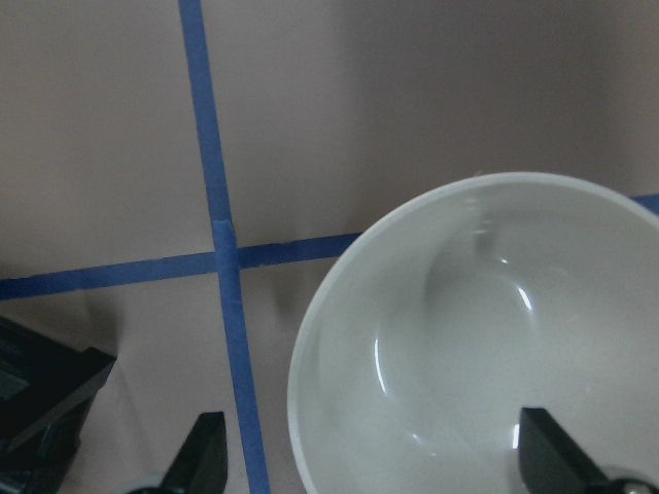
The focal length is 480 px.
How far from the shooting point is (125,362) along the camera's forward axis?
207 mm

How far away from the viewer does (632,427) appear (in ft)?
0.687

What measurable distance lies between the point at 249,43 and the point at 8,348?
6.28 inches

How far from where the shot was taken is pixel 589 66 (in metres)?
0.199

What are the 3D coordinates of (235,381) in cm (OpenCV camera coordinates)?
(-4.3, 5.9, 20.9)

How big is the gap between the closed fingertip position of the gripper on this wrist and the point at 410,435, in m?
0.060

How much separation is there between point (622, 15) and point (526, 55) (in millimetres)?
44

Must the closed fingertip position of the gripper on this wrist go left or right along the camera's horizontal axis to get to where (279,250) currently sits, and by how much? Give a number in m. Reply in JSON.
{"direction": "left", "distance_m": 0.035}

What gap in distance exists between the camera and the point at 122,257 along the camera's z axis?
203mm

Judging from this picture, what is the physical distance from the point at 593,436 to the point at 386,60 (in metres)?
0.187

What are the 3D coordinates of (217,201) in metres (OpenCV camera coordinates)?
(-0.049, -0.019, 0.202)

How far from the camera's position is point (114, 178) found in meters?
0.200

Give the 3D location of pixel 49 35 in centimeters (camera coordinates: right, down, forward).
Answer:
(-11.7, -8.7, 19.5)

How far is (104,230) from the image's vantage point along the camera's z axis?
202 mm

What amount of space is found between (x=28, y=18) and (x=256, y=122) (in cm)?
10.3

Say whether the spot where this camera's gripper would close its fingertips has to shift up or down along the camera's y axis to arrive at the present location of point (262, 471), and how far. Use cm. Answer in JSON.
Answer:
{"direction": "down", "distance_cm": 4.3}

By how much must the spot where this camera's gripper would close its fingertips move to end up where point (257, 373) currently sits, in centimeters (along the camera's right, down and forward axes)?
(-4.5, -0.3, 4.8)

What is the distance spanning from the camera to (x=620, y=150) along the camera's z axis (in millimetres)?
202

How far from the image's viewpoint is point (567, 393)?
20.9 centimetres

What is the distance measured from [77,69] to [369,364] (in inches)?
6.85

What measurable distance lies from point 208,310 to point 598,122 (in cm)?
18.4

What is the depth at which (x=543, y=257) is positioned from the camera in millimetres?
203
